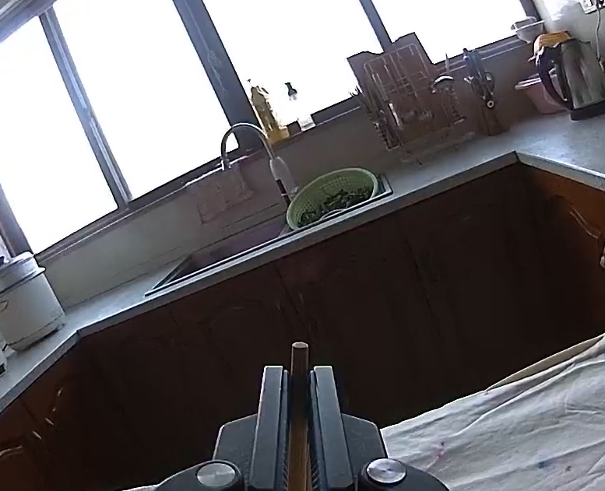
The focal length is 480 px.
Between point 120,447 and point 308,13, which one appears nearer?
point 120,447

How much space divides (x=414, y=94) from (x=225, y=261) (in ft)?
2.671

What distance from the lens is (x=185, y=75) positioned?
6.354 ft

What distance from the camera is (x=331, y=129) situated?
1706 millimetres

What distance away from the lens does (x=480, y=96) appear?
4.730 ft

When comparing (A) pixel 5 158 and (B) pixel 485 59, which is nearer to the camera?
(B) pixel 485 59

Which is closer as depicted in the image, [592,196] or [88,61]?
[592,196]

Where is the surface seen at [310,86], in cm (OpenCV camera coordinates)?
(3.3, -63.8, 185.8)

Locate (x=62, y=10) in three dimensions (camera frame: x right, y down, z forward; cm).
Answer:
(-114.5, -114.1, 190.2)

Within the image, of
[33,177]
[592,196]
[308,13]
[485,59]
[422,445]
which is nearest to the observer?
[422,445]

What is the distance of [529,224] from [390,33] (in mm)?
1043

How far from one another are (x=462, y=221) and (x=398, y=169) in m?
0.412

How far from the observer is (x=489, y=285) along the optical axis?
1231 mm

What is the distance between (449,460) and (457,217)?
36.04 inches

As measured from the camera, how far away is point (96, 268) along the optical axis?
6.626 feet

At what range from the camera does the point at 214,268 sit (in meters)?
1.361

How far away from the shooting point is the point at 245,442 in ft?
0.296

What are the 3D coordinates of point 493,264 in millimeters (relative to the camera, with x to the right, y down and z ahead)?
(510, 50, 1214)

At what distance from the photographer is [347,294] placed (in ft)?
4.240

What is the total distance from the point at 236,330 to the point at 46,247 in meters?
1.389

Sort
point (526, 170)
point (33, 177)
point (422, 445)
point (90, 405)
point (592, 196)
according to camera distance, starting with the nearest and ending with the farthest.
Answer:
point (422, 445) < point (592, 196) < point (526, 170) < point (90, 405) < point (33, 177)

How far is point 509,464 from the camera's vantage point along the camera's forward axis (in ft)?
1.077

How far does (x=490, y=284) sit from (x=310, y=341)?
0.529 meters
